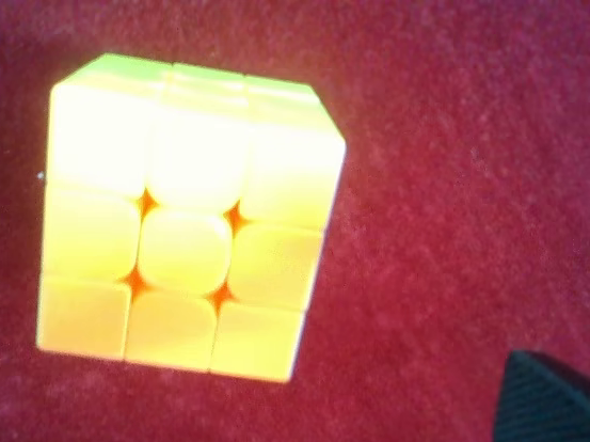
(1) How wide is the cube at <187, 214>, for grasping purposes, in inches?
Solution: About 2.2 in.
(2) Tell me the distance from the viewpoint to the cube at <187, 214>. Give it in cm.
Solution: About 13.4 cm.
